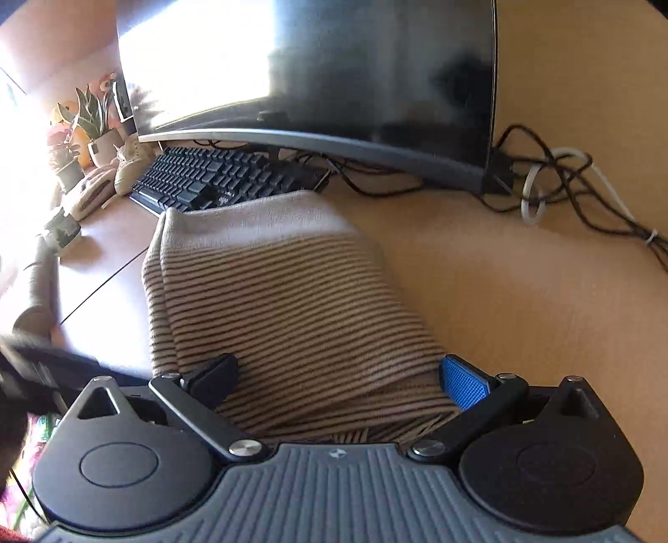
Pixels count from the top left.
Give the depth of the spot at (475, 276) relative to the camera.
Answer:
About 24.6 cm from the camera.
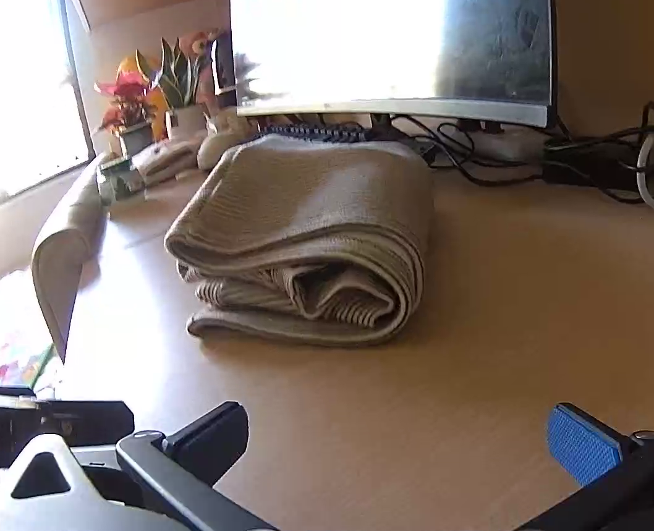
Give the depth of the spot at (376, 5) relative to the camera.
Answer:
About 40.9 cm from the camera.
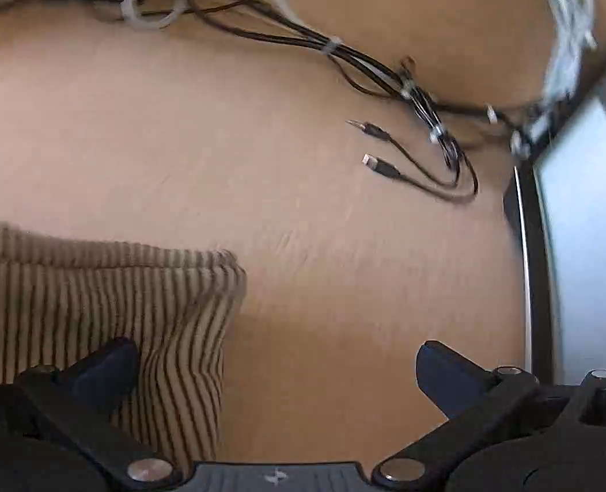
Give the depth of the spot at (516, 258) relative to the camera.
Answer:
About 28.8 cm from the camera.
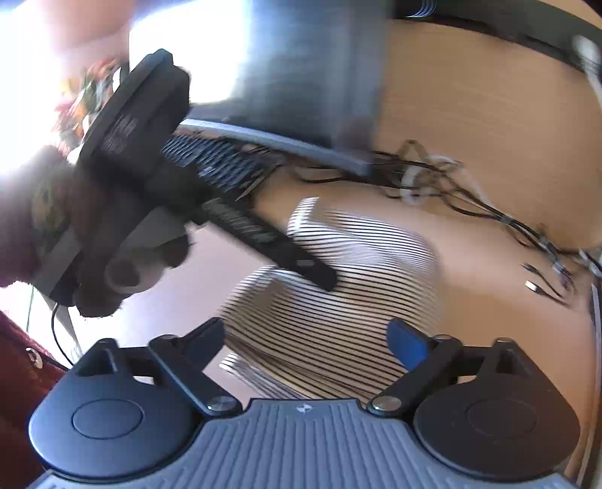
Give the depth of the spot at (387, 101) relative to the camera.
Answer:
About 40.1 cm from the camera.
